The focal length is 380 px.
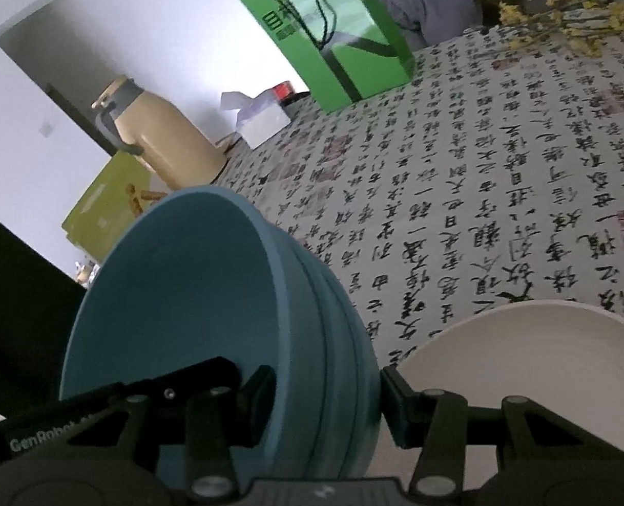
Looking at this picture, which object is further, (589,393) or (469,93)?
(469,93)

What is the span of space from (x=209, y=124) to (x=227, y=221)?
12.896 ft

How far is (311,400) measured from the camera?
0.08 metres

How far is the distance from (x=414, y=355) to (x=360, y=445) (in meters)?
0.13

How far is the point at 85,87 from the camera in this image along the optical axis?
11.579 ft

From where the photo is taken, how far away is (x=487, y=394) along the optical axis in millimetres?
207

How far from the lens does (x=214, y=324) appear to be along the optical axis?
0.585 feet

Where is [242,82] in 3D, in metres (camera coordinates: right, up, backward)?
(-0.638, 1.560, -3.177)

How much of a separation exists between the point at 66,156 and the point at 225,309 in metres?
3.06

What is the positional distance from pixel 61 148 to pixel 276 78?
1.88 m

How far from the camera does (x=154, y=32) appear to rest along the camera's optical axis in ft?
9.34

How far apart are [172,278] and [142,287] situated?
0.02 m

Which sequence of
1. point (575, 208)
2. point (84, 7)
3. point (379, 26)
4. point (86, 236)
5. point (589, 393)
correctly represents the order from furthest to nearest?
point (84, 7) → point (86, 236) → point (379, 26) → point (575, 208) → point (589, 393)

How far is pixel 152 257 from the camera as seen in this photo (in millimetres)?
165

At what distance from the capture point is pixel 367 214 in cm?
41.5

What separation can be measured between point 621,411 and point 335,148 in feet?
1.64

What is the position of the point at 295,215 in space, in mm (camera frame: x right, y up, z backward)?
(-21, 49, -502)

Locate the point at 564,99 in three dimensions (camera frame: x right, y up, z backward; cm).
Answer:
(28.5, 18.4, -34.0)

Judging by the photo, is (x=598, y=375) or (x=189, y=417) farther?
(x=598, y=375)

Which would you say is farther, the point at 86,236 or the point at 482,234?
the point at 86,236

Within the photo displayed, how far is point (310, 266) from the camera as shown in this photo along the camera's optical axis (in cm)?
10.9

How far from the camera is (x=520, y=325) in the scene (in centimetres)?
20.6

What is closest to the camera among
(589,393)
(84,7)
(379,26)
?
(589,393)
